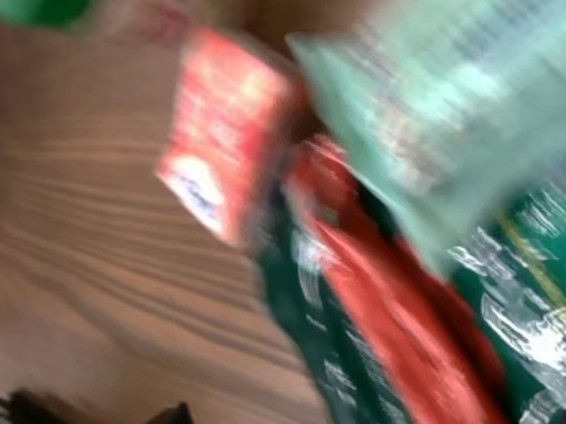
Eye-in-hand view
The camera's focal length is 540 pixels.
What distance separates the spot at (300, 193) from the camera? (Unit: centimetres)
Roughly 20.0 centimetres.

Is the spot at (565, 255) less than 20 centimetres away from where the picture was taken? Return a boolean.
True

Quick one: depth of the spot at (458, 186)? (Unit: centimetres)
Roughly 14.3 centimetres.

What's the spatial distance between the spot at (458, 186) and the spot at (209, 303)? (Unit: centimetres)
Roughly 17.3 centimetres.

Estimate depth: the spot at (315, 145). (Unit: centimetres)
Roughly 20.0 centimetres.

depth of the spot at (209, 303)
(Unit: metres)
Roughly 0.283 metres.

